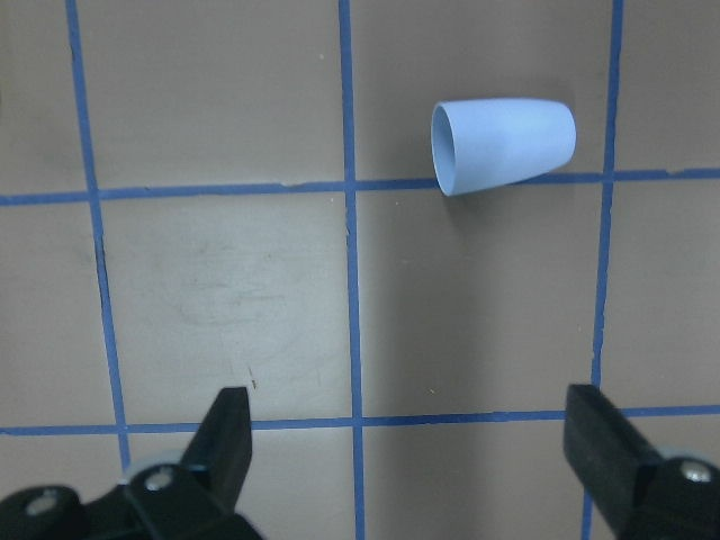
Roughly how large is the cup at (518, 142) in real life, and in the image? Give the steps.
Actual span ≈ 12.2 cm
Endpoints: (432, 149), (575, 139)
Span in the image = √((575 - 432)² + (149 - 139)²) = 143 px
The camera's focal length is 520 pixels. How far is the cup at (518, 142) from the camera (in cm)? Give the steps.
Distance = focal length · actual span / span in the image = 520 · 12.2 / 143 = 44.4 cm
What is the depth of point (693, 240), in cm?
50.0
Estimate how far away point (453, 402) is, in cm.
51.3
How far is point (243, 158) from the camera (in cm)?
47.7
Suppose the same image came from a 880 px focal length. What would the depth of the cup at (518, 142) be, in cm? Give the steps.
Distance = focal length · actual span / span in the image = 880 · 12.2 / 143 = 75.1 cm
